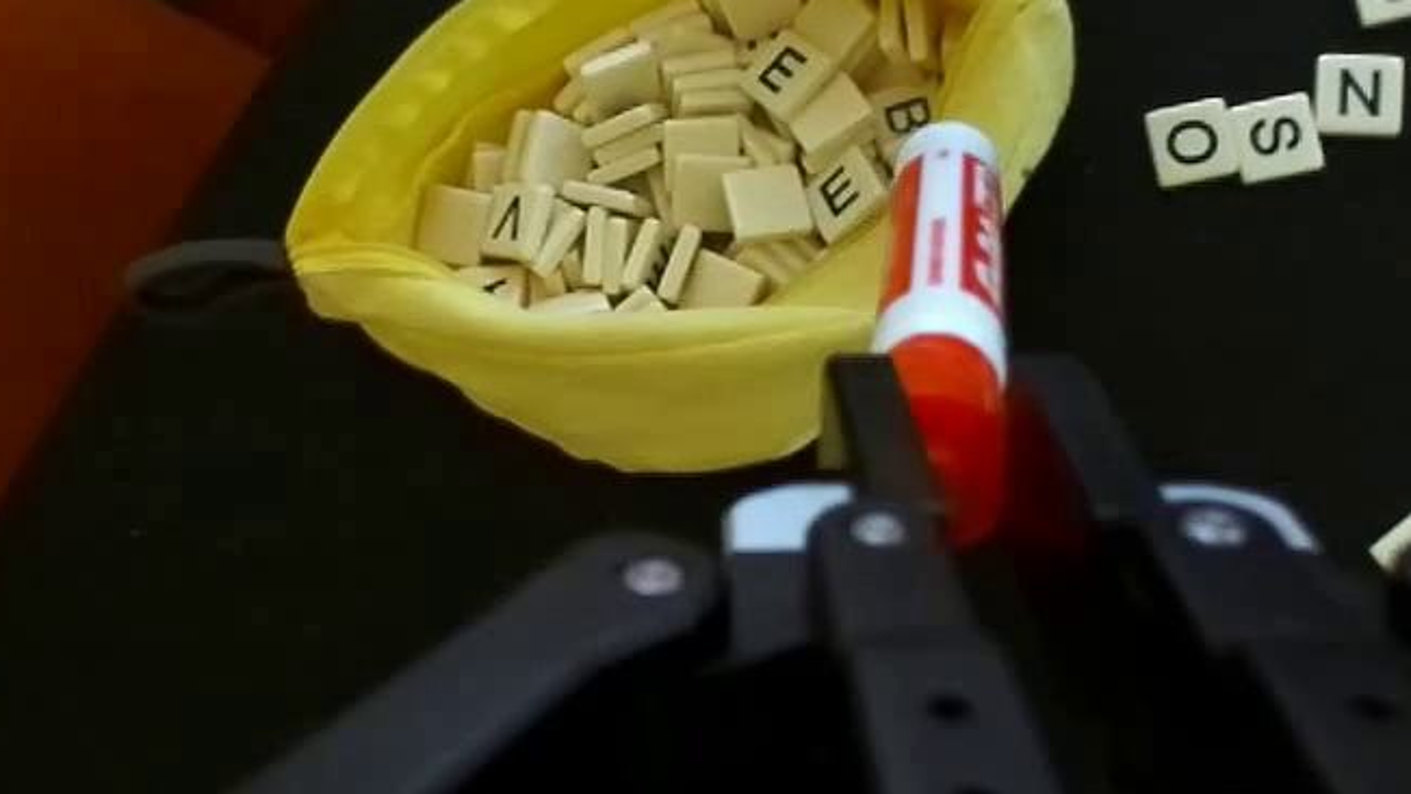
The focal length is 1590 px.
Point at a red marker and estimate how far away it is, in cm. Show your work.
Pixel: (941, 296)
Opposite edges: (874, 334), (1004, 334)
Apparent size = 1004 − 874 = 130 px
Physical size ≈ 1.5 cm
Distance = focal length × physical size ÷ apparent size = 1590 × 1.5 ÷ 130 = 18.3 cm
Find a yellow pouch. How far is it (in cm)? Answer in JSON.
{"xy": [662, 393], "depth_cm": 36.1}
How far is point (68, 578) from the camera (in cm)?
43.8
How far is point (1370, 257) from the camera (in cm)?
37.6
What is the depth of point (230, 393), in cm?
43.4
